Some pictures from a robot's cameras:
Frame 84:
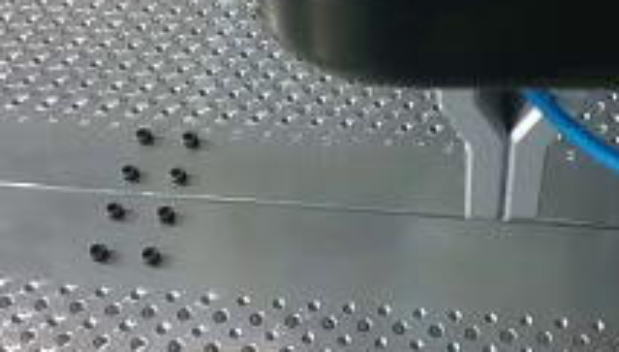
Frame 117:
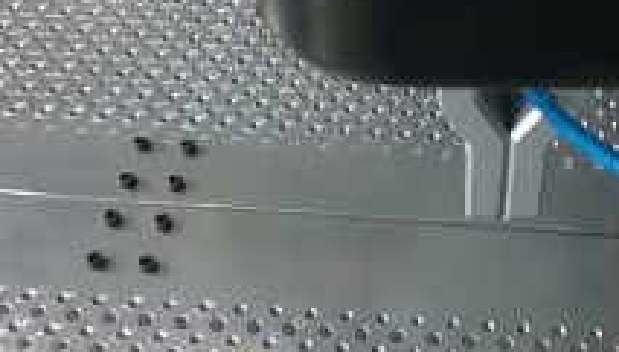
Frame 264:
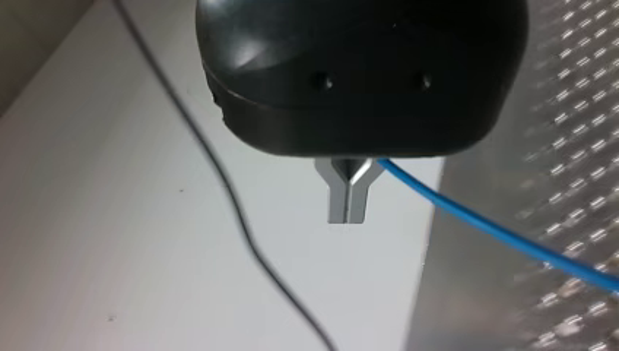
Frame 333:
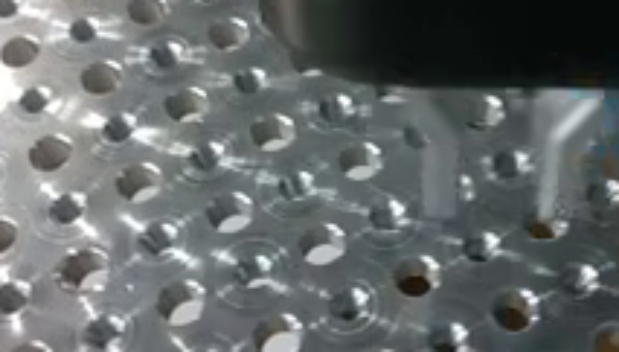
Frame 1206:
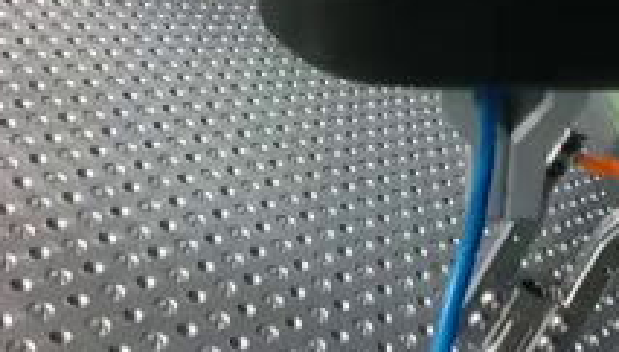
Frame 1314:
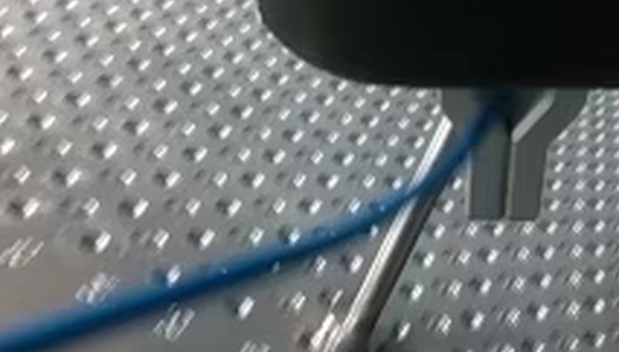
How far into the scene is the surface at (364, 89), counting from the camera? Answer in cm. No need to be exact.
38 cm
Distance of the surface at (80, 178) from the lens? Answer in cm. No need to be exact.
26 cm
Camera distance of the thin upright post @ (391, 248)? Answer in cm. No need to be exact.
22 cm
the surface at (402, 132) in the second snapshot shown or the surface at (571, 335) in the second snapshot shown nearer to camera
The surface at (571, 335) in the second snapshot shown
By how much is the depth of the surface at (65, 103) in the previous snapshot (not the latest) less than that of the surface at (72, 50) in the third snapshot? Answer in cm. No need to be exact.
140 cm
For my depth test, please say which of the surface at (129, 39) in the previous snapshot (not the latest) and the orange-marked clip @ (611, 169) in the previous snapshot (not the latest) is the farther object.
The surface at (129, 39) in the previous snapshot (not the latest)
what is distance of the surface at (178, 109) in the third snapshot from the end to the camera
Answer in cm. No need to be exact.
20 cm
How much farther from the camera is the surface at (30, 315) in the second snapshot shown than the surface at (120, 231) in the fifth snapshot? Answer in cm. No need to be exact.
14 cm
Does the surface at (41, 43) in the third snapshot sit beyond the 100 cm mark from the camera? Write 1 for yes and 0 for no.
1
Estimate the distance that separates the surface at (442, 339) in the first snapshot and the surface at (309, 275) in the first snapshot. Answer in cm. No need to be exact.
9 cm
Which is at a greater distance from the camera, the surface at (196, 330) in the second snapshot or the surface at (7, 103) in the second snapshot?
The surface at (7, 103) in the second snapshot
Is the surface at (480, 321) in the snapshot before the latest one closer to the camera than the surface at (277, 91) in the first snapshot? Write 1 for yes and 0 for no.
1
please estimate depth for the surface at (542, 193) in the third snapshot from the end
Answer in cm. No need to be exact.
18 cm
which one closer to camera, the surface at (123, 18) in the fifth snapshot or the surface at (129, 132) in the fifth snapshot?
The surface at (129, 132) in the fifth snapshot
